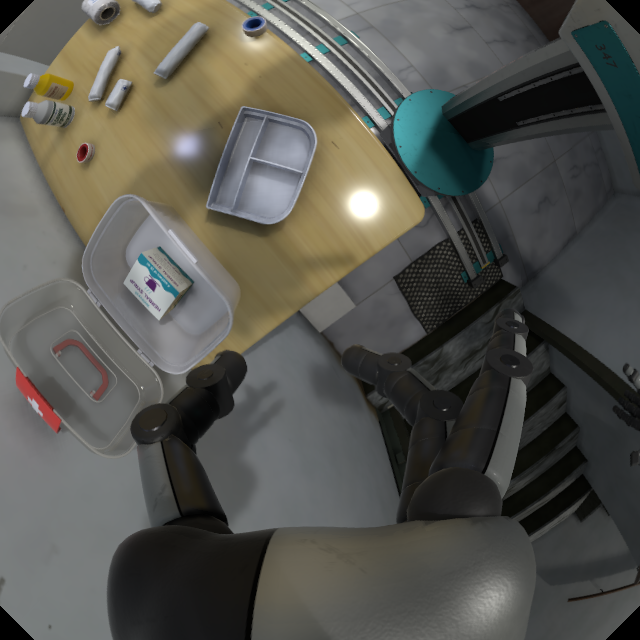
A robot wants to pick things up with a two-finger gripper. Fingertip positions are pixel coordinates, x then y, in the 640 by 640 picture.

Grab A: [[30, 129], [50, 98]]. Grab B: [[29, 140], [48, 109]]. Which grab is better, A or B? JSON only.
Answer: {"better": "A", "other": "slips"}

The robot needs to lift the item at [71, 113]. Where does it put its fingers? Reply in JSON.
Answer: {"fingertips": [[31, 125], [49, 97]]}

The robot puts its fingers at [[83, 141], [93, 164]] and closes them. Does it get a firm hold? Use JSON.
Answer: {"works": true}

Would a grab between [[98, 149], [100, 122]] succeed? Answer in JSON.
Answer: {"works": false, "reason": "slips"}

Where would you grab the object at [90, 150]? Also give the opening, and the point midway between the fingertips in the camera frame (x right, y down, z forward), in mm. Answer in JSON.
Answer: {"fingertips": [[83, 168], [92, 137]], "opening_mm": 54, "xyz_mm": [-373, -268, 231]}

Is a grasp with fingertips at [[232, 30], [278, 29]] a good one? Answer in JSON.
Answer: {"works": true}

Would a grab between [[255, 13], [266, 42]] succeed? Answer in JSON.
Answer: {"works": true}

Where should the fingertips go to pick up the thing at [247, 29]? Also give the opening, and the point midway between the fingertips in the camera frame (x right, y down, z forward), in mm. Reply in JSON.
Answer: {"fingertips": [[236, 34], [274, 23]], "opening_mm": 54, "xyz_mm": [-89, -401, 182]}

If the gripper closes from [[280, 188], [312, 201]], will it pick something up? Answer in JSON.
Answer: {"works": true}

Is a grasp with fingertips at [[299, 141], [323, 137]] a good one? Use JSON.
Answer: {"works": true}

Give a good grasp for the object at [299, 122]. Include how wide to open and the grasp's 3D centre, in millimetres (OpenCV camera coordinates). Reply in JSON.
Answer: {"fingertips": [[210, 158], [242, 169]], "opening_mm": 48, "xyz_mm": [-118, -197, 270]}

